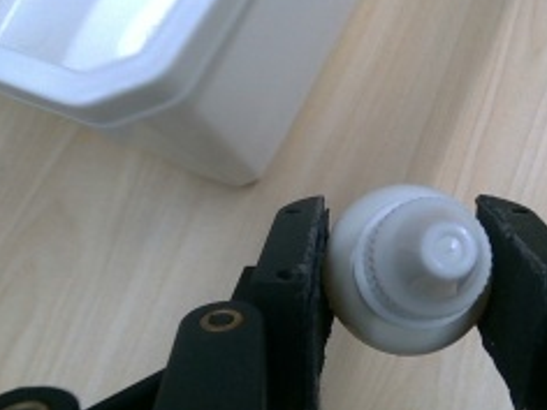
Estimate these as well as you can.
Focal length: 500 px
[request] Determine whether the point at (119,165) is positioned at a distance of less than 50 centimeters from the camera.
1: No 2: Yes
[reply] 2: Yes
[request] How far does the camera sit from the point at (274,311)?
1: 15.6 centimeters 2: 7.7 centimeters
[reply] 2: 7.7 centimeters
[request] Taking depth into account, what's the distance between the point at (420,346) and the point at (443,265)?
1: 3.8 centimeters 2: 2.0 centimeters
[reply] 2: 2.0 centimeters
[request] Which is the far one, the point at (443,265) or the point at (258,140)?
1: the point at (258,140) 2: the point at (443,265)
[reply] 1: the point at (258,140)
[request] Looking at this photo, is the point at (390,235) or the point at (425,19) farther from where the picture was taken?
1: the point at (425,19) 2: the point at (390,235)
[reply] 1: the point at (425,19)
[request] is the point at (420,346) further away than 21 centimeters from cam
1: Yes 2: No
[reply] 2: No
